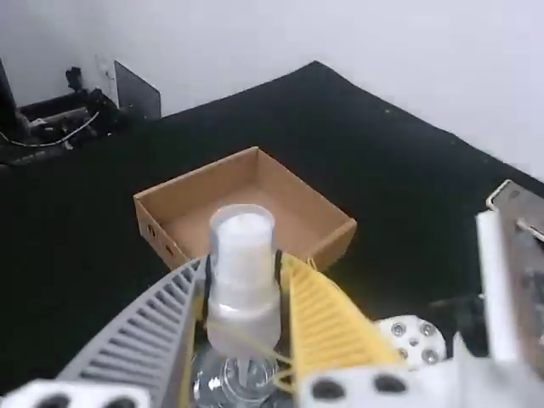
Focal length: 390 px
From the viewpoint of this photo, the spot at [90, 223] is 16.4 inches away.
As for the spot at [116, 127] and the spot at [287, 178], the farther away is the spot at [116, 127].
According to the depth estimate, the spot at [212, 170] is 17.0 inches from the camera.
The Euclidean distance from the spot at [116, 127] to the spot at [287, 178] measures 54.3 inches.
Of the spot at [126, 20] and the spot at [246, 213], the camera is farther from the spot at [126, 20].
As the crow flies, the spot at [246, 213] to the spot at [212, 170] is 12.3 inches.
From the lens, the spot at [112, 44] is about 57.8 inches away.
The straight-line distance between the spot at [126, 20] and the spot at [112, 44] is 7.6 inches.
